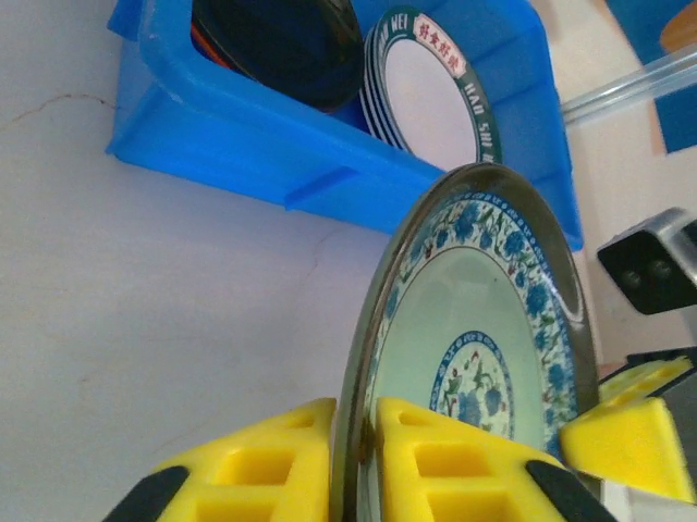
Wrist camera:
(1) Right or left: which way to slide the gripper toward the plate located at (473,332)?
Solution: Right.
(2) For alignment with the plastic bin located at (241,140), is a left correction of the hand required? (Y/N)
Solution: Y.
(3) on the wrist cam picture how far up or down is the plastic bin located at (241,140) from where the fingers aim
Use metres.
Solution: Up 0.039 m.
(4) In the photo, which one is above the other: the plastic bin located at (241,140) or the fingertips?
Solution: The plastic bin located at (241,140).
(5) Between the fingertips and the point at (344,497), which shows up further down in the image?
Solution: The point at (344,497).
